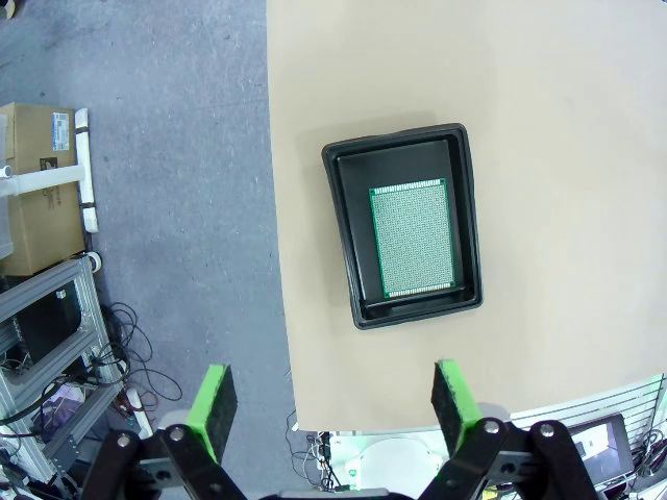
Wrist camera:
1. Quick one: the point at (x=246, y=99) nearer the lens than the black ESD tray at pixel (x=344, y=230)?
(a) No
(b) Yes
(a) No
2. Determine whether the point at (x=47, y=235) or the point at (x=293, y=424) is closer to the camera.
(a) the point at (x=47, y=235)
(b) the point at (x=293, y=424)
(a) the point at (x=47, y=235)
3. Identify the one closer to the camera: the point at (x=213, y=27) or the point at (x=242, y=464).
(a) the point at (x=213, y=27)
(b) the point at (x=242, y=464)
(a) the point at (x=213, y=27)
